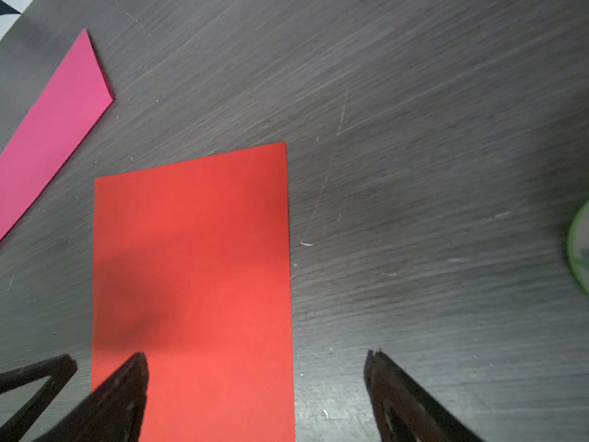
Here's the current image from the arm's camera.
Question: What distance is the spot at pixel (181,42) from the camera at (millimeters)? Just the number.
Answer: 207

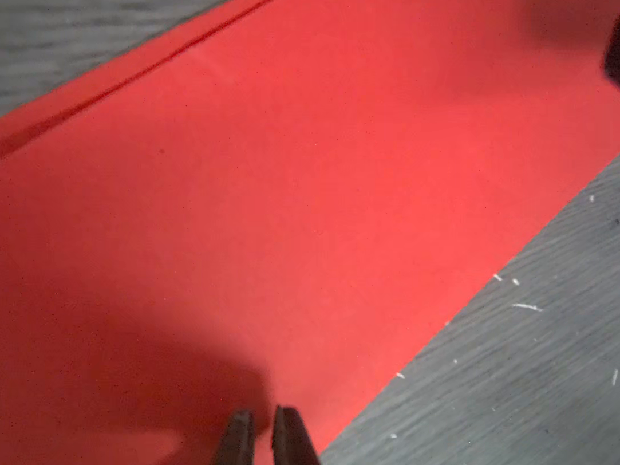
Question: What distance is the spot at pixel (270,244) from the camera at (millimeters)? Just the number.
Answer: 87

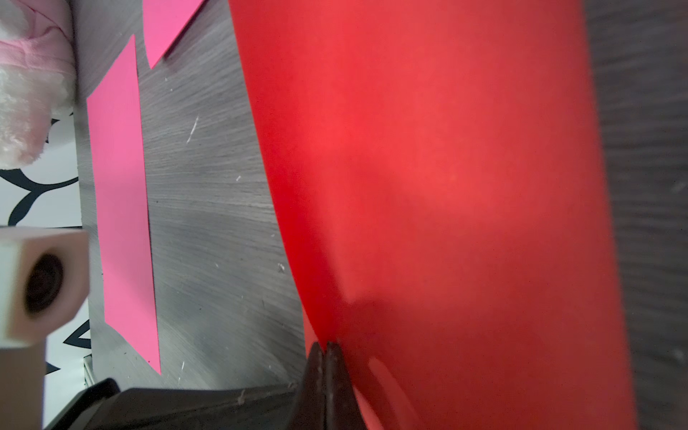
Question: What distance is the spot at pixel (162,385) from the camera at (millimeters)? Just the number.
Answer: 229

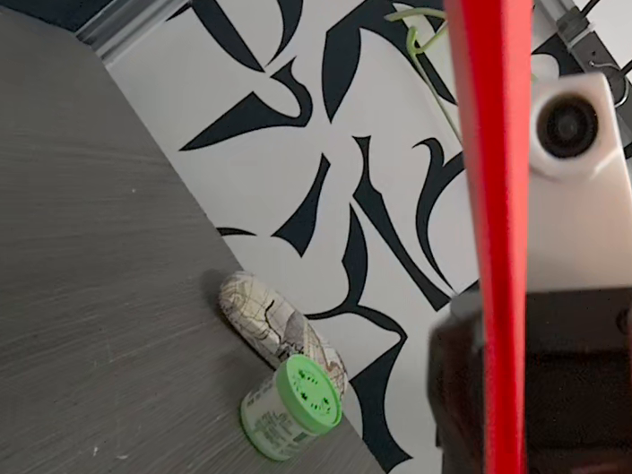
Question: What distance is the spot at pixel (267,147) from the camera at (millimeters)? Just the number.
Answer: 775

